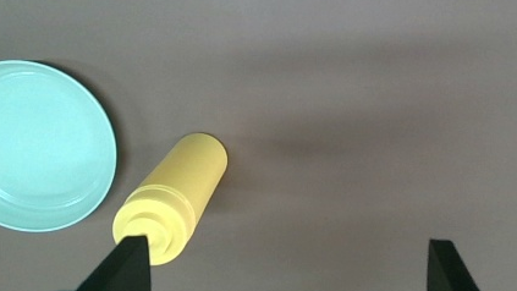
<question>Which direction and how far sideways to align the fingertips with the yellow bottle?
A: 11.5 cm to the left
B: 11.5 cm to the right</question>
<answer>A: 11.5 cm to the left</answer>
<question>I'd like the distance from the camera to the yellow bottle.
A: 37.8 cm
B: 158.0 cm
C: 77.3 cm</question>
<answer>A: 37.8 cm</answer>
